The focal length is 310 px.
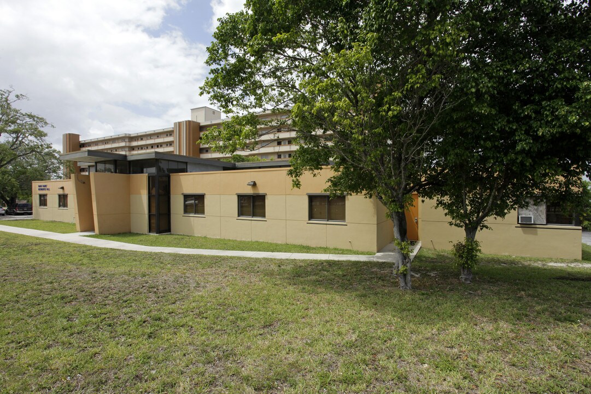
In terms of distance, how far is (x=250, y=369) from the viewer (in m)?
4.14

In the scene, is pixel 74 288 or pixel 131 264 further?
pixel 131 264

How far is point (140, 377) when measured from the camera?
13.1 feet

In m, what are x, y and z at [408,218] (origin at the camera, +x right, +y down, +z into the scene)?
(6.10, 1.16, 16.66)

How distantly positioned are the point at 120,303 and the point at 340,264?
22.5ft

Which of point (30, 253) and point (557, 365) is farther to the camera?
point (30, 253)

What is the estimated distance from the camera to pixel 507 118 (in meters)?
6.49

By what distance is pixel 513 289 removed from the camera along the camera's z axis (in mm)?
7789

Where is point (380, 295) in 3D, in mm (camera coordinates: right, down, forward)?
(2013, 2331, 7336)

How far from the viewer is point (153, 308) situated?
629cm

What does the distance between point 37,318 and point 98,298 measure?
47.2 inches

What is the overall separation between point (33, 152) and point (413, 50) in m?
43.3

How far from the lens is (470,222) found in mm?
8352

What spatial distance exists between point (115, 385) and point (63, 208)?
2909 centimetres

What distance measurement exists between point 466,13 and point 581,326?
245 inches

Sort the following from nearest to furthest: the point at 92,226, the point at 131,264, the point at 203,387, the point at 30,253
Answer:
the point at 203,387, the point at 131,264, the point at 30,253, the point at 92,226

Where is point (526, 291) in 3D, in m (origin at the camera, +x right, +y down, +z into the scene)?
(5.66, 2.33, 7.57)

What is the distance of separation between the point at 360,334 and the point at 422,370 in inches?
47.3

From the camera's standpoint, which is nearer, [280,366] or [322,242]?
[280,366]

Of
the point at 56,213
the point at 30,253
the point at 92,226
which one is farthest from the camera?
the point at 56,213

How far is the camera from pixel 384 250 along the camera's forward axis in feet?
44.2

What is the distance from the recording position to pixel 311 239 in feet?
47.1

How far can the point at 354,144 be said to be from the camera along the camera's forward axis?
287 inches
